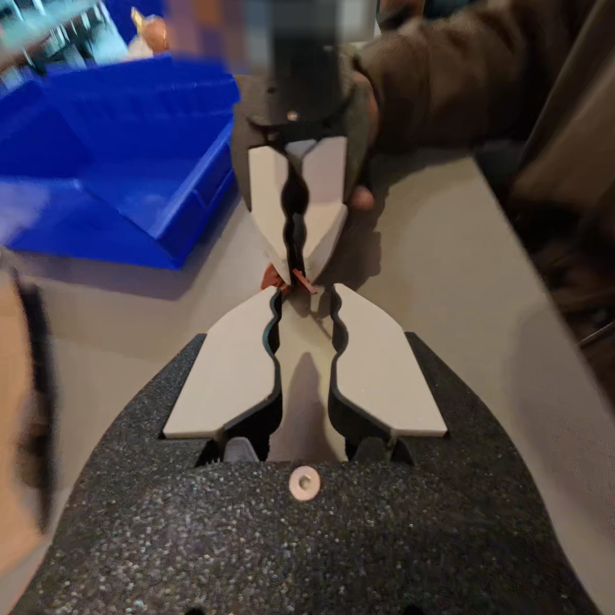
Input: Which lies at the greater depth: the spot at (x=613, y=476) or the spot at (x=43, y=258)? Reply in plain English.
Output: The spot at (x=43, y=258), by depth.
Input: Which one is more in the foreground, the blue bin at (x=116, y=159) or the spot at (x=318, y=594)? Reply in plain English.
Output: That would be the spot at (x=318, y=594).
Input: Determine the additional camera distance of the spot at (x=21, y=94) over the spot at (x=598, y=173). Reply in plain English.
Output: The spot at (x=21, y=94) is 14.8 centimetres farther back.
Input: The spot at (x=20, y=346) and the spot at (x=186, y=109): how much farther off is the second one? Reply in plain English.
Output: The spot at (x=186, y=109) is farther by 7.4 centimetres.
